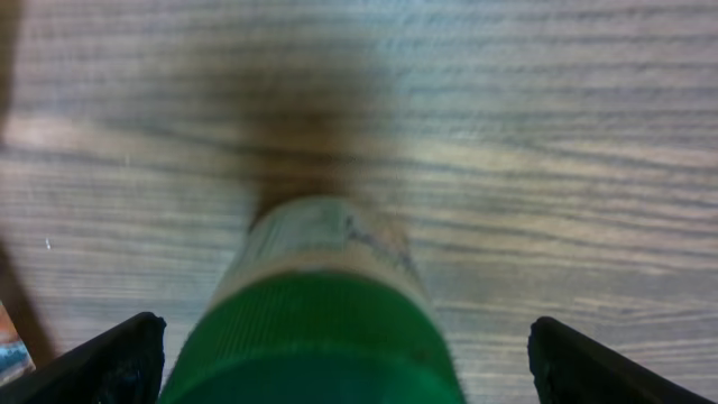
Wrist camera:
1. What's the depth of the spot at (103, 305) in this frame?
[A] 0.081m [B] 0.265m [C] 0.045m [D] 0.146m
D
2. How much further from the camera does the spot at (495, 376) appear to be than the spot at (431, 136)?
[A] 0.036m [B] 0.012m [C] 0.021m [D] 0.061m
A
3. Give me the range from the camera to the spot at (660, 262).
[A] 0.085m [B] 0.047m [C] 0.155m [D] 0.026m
C
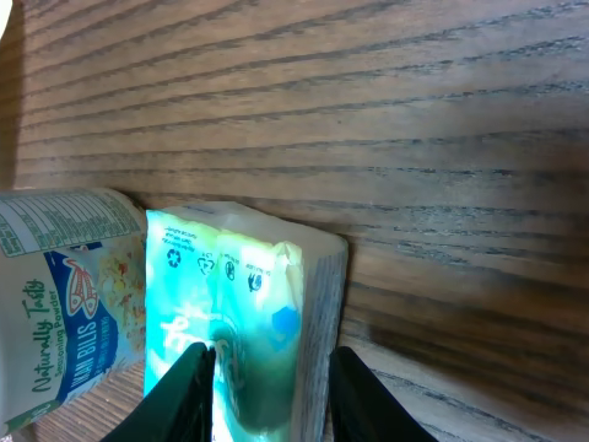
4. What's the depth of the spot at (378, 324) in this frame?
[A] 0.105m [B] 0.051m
A
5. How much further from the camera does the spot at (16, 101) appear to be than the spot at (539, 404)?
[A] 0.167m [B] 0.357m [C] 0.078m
C
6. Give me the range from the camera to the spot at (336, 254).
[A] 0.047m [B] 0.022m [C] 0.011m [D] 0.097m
D
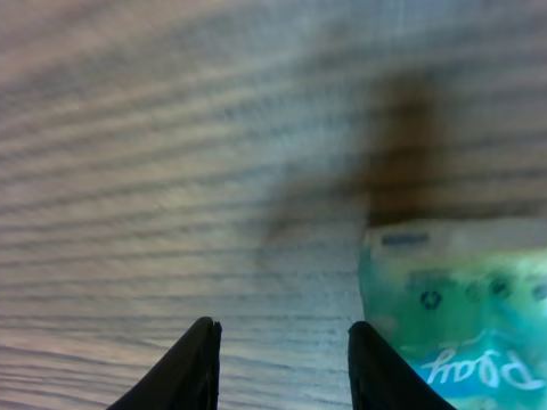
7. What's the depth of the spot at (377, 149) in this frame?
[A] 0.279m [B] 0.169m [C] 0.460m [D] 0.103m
D
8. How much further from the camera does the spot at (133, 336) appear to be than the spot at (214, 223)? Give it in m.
0.023m.
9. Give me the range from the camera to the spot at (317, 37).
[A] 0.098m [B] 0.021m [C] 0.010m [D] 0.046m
A
